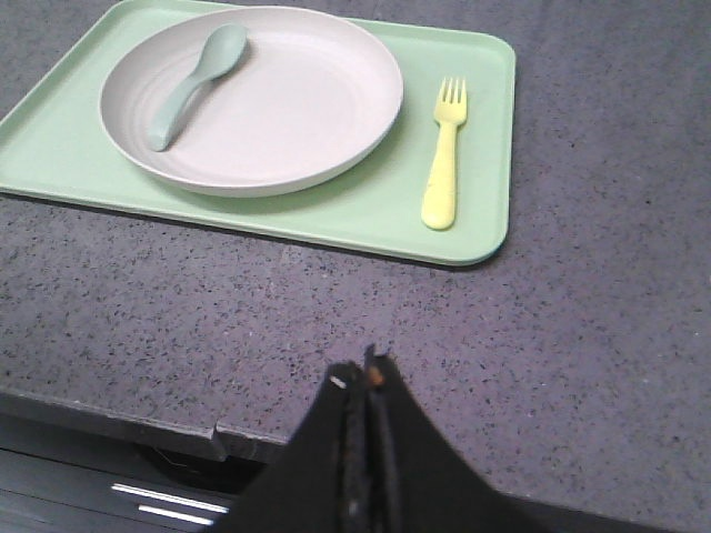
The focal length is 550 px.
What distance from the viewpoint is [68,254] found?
0.35 metres

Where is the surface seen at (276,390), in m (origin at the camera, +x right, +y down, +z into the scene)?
(-0.041, 0.073, 0.295)

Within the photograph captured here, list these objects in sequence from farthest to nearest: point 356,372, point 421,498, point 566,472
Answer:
point 566,472 → point 356,372 → point 421,498

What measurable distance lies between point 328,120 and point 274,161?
61 millimetres

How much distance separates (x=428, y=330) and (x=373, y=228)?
83 millimetres

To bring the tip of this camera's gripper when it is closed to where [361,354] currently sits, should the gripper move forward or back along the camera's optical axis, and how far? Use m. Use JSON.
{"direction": "forward", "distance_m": 0.192}

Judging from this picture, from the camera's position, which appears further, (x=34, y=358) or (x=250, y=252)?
(x=250, y=252)

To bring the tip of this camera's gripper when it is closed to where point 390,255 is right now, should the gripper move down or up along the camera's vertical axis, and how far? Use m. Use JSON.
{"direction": "up", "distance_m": 0.031}

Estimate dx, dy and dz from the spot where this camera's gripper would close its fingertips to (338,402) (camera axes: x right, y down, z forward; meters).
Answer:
(-0.005, -0.007, -0.023)

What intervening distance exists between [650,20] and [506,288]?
375mm

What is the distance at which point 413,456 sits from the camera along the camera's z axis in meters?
0.08

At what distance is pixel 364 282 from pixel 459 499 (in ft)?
0.90

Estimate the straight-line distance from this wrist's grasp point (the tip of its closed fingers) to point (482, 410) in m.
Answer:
0.19

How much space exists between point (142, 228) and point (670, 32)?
19.95 inches

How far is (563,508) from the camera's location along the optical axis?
0.850 feet

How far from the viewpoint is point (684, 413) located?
288mm

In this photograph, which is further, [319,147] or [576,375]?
[319,147]

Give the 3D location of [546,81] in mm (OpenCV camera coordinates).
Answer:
(166, -148, 473)

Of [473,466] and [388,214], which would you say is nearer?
[473,466]

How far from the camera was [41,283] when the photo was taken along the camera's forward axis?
1.106 feet

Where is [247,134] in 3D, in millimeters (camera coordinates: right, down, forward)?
(-80, -91, 419)

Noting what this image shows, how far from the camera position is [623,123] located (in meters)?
0.44

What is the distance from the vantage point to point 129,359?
0.30m

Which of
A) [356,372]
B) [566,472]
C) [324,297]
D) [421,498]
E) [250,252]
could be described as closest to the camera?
[421,498]

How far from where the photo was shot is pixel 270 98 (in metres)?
0.45

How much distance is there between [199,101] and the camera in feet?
1.45

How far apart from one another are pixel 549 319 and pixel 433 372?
79mm
